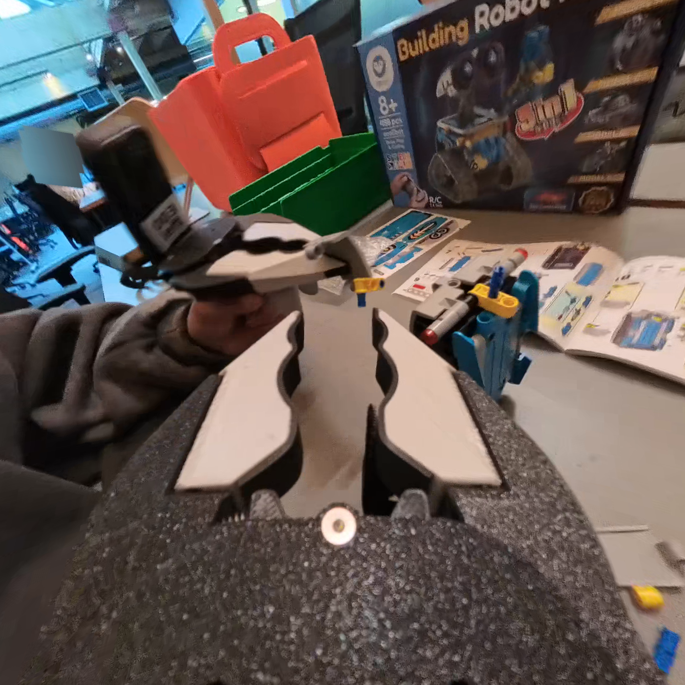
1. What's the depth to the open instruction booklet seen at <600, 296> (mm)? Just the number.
251
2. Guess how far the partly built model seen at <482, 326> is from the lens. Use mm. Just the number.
144
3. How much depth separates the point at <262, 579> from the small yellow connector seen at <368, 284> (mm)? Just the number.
118
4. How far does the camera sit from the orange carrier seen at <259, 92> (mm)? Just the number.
537
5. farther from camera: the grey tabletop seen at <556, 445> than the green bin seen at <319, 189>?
No.
